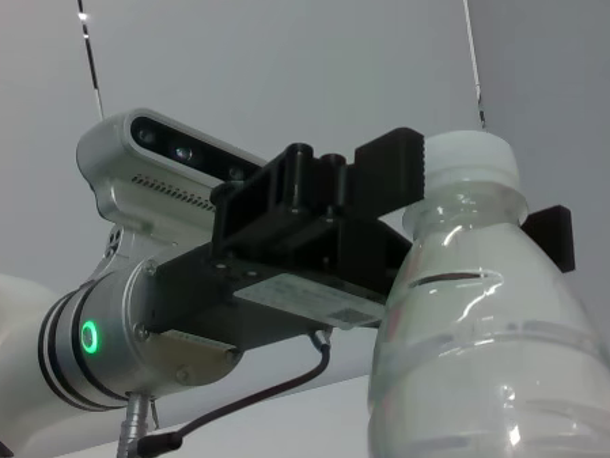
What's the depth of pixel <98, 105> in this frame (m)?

roughly 0.76 m

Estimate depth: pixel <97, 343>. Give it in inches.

roughly 14 in

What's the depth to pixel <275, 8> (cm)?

roughly 80 cm

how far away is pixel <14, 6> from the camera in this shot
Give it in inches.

roughly 29 in

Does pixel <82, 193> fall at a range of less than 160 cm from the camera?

yes

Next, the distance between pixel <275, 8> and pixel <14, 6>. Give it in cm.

roughly 24 cm

